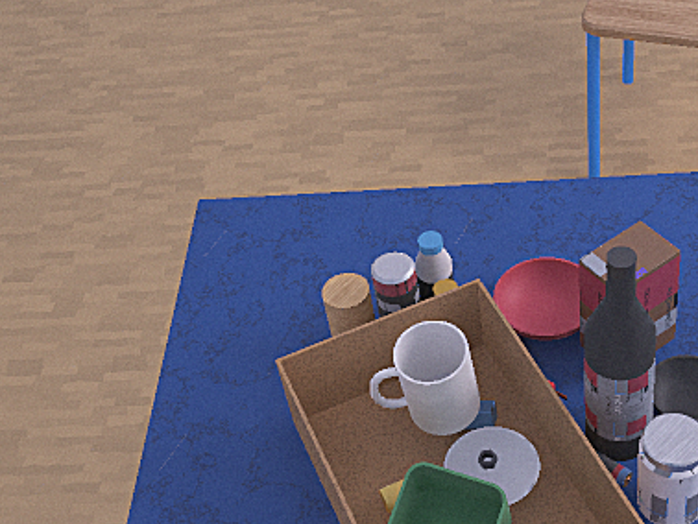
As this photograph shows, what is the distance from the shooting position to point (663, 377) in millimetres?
1462

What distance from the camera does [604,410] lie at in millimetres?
1349

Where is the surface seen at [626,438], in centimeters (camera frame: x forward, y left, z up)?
(137.6, -31.1, -19.8)

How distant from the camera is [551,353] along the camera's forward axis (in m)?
1.53

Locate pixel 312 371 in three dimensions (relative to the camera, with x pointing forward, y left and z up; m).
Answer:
(1.463, 0.042, -0.129)

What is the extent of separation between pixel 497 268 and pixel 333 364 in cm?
29.9

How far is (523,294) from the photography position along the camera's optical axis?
159.4cm

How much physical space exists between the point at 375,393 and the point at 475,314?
0.18m

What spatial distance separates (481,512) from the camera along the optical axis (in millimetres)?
1339

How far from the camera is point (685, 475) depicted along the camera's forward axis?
126.6cm

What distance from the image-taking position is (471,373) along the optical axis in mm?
1386

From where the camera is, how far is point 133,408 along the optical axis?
2641 millimetres

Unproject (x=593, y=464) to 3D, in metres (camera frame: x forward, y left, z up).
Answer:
(1.289, -0.256, -0.212)

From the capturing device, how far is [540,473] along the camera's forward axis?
1.41 meters
